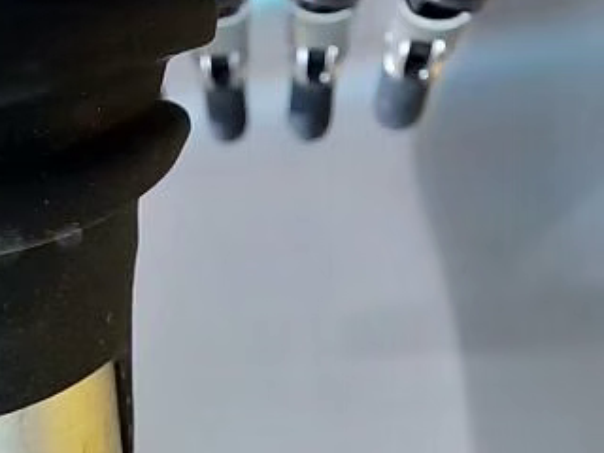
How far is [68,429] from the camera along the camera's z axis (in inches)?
3.19

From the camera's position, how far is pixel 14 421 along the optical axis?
0.247ft

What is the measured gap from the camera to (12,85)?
0.152 ft

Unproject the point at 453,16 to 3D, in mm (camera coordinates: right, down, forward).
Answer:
(39, -55, 154)

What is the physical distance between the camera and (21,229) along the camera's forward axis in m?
0.06

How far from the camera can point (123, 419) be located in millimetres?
92

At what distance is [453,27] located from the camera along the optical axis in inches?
6.32

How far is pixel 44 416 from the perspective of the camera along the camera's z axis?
77 mm

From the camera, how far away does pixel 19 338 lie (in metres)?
0.07

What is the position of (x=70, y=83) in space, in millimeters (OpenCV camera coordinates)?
(-22, -14, 53)

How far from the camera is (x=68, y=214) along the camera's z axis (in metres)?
0.06
